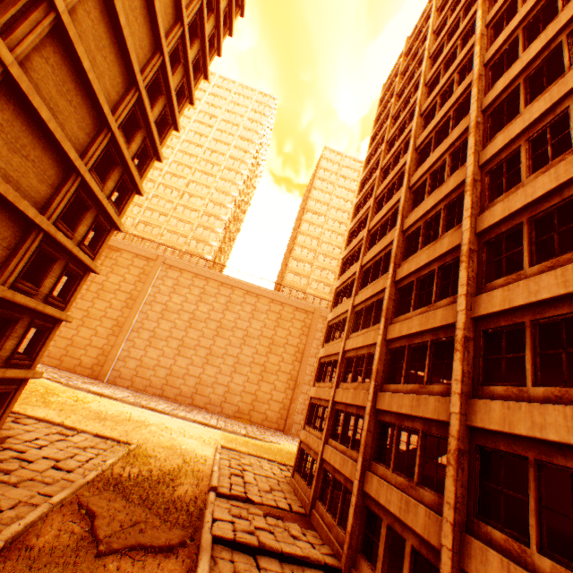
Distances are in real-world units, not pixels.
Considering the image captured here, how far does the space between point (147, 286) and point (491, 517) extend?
41.8m

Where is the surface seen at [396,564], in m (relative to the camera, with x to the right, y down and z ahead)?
(4.36, 11.05, 11.39)

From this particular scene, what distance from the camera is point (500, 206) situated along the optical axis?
8883 mm

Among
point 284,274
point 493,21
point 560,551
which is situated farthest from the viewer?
point 284,274

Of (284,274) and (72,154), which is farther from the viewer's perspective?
(284,274)

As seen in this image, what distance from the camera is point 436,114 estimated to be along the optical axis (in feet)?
53.6

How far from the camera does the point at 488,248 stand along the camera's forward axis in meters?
9.59

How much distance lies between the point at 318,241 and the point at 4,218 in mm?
52621

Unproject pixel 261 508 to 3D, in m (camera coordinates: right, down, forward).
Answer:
(-1.23, 11.06, 14.30)

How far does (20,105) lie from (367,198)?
946 inches

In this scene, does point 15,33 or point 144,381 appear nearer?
point 15,33

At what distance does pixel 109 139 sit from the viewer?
14.5m

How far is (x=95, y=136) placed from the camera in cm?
1373

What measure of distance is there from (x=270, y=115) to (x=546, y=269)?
241 ft

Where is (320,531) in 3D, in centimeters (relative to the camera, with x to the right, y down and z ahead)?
(155, 1131, 1323)

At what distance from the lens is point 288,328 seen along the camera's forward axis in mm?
43375

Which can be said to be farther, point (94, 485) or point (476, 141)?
point (94, 485)

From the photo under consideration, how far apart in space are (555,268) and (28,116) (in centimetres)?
1686

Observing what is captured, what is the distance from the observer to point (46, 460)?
13.4m

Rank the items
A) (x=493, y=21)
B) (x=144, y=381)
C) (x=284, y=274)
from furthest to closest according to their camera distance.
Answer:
(x=284, y=274), (x=144, y=381), (x=493, y=21)

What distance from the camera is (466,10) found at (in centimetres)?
1781

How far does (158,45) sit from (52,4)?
7.68 m

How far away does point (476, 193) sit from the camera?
1027cm
